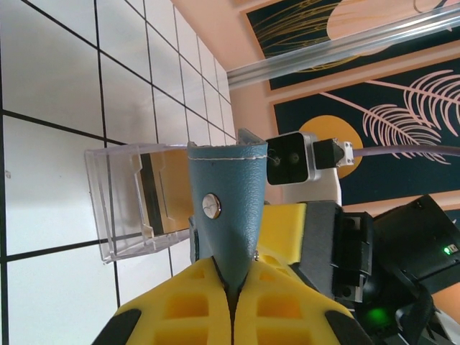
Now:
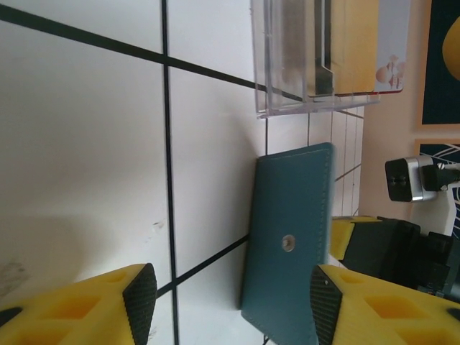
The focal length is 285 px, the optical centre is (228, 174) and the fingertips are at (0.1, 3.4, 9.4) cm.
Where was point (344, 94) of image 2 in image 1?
[173, 232]
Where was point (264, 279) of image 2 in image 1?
out of view
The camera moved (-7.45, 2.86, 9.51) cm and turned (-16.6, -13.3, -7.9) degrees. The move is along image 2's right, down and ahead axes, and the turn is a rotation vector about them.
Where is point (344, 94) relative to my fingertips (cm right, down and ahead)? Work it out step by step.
Match in image 1: (173, 232)
Lens distortion: small
Corrected for the turn = (173, 232) rotated by (16.6, 13.3, 7.9) degrees = (239, 145)
Parallax in x = 239 - 344 = -105 px
Pixels from centre = 239 - 228 = 11 px
Depth = (focal length * move right - pixels from centre * move ahead) / parallax = (285 * (-7.45) - 11 * 9.51) / (-105) = (-2123.25 - 104.61) / (-105) = -2227.86 / (-105) = 21.2 cm
Right of the camera = (x - centre x) * depth / focal length = (344 - 228) * 21.2 / 285 = 8.6 cm
Down from the camera = (y - centre y) * depth / focal length = (94 - 174) * 21.2 / 285 = -6.0 cm
Offset = (right, down, depth) - fingertips = (8.6, -6.0, 21.2) - (0.1, 3.4, 9.4) = (8.5, -9.4, 11.8) cm
Between the fingers? no
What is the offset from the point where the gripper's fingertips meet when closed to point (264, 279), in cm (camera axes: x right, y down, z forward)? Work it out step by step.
Match in image 1: out of view, so can't triangulate
Estimated depth ≈ 17.4 cm
Right of the camera = (x - centre x) * depth / focal length = (264 - 228) * 17.4 / 285 = 2.2 cm
Down from the camera = (y - centre y) * depth / focal length = (279 - 174) * 17.4 / 285 = 6.4 cm
Offset = (right, down, depth) - fingertips = (2.2, 6.4, 17.4) - (0.1, 3.4, 9.4) = (2.1, 3.0, 8.0) cm
Between the fingers? no
